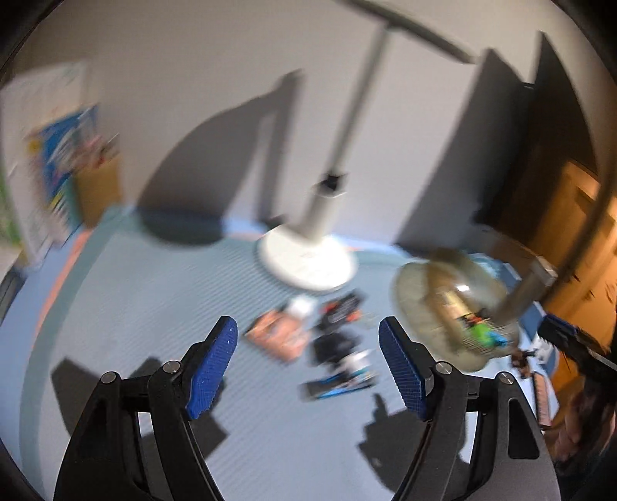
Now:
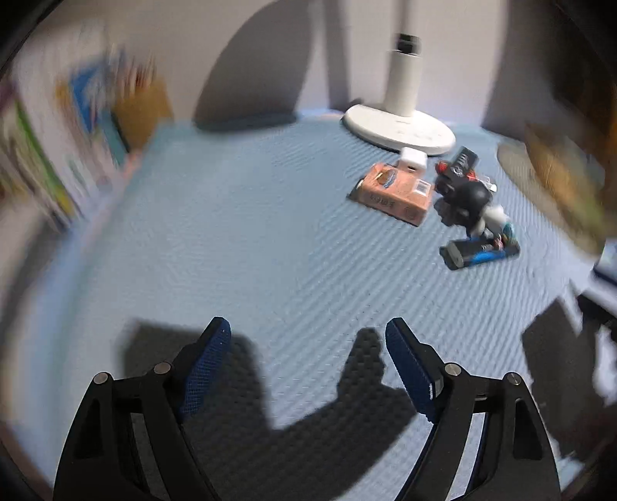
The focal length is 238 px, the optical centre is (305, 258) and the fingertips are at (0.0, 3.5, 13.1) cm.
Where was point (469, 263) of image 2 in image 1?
[320, 397]
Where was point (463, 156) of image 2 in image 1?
[349, 301]
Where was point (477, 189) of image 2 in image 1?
[339, 342]
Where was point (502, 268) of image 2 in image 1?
[351, 399]
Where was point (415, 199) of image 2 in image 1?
[288, 350]
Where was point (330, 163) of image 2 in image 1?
[237, 296]
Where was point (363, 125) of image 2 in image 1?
[274, 256]
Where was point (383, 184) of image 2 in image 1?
[268, 332]
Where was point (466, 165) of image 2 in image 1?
[351, 307]
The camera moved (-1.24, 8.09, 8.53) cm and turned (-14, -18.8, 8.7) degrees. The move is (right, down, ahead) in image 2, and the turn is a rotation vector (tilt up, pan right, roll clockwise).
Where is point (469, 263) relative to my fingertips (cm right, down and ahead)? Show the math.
Match in image 1: (320, 397)
Lens distortion: too large to triangulate
Depth by eye: about 14.5 cm
Right of the camera: about 12.1 cm
Down from the camera: about 0.4 cm
From the fingertips = (right, down, depth) - fingertips = (12.1, 0.4, 14.5) - (0.0, 3.5, 13.1) = (12.1, -3.1, 1.4) cm
If I closed now, would that point be between the fingertips? no
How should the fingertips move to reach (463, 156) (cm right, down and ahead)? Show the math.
Match in image 1: (349, 301)
Lens distortion: too large to triangulate
Depth by eye: about 20.5 cm
Right of the camera: about 17.7 cm
Down from the camera: about -11.4 cm
From the fingertips = (right, down, depth) - fingertips = (17.7, -11.4, 20.5) - (0.0, 3.5, 13.1) = (17.7, -14.9, 7.4) cm
If I closed now, would that point be between the fingertips? no
